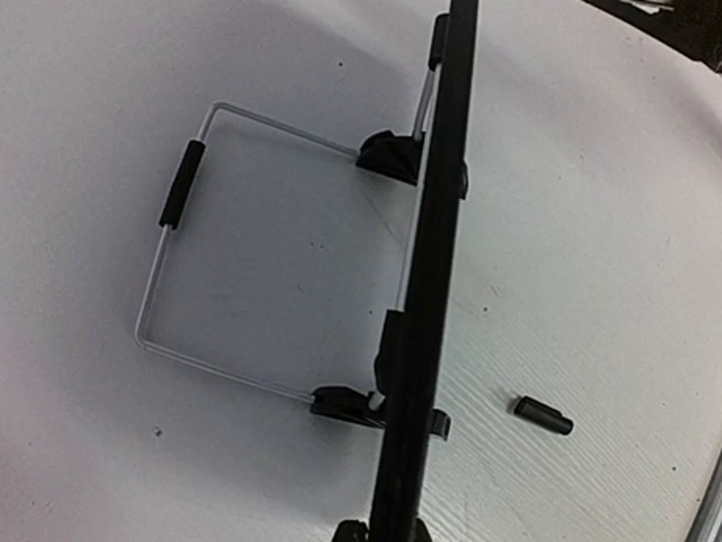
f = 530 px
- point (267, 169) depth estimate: 317 mm.
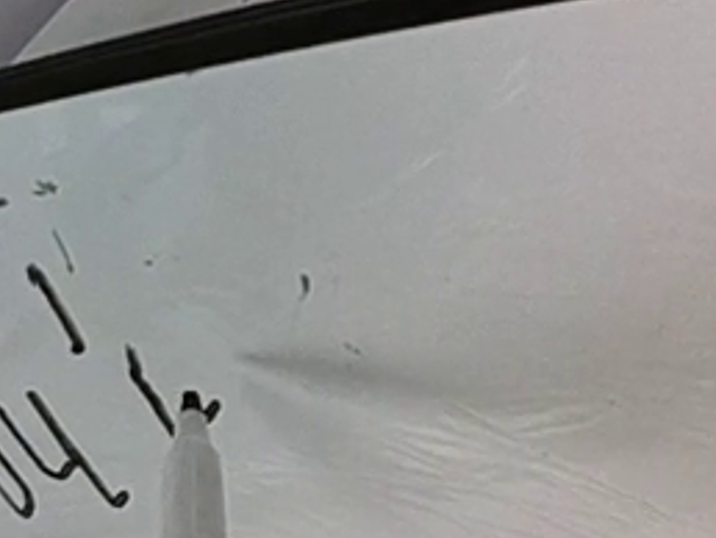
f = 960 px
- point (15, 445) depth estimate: 194 mm.
